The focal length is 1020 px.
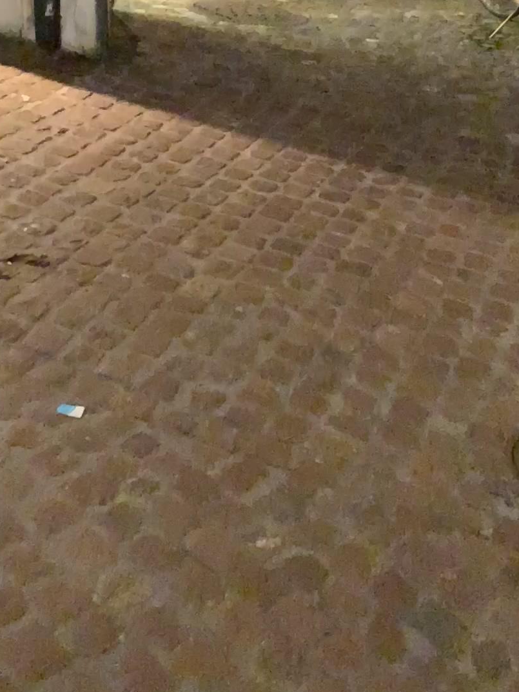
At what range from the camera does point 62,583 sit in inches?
69.9

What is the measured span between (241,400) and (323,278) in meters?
0.65

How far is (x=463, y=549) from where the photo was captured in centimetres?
203

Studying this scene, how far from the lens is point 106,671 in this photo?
1633mm

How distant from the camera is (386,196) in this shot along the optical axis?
3.41 meters

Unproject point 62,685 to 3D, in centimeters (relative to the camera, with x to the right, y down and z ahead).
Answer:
(-30, 52, 159)

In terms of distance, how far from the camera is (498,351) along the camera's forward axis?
2.68 metres

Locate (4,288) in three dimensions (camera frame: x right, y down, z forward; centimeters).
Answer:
(-65, -15, 259)

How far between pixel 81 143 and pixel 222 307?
1.10 meters

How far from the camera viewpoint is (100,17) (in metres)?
4.40

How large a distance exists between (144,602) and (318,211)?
1754 mm

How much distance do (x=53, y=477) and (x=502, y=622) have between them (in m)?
0.88

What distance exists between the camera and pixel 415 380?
252 centimetres

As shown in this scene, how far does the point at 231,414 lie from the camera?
7.52ft

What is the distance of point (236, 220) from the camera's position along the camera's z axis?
3113 mm

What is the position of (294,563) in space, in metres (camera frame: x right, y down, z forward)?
(0.06, 0.40, 1.92)
